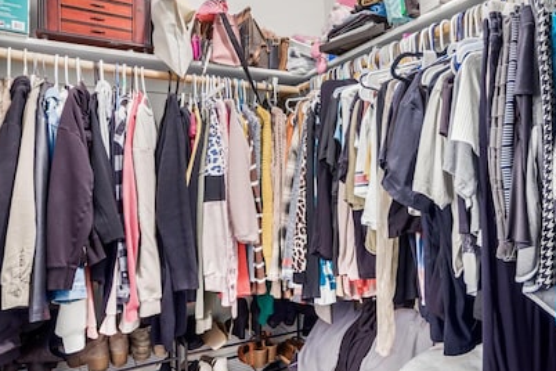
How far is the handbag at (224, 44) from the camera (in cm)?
210.9
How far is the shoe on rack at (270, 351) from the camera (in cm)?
243.0
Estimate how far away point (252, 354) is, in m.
2.393
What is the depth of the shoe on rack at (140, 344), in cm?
191.2
